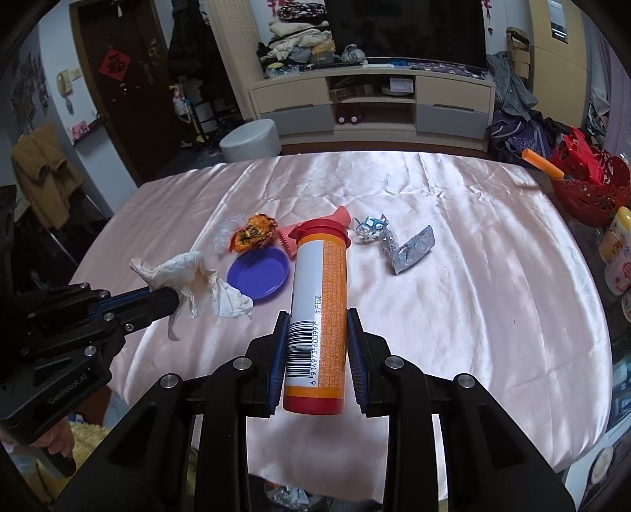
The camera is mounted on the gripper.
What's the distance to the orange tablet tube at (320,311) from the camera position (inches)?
4.2 in.
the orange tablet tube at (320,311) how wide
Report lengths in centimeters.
Maybe 2.6 cm.
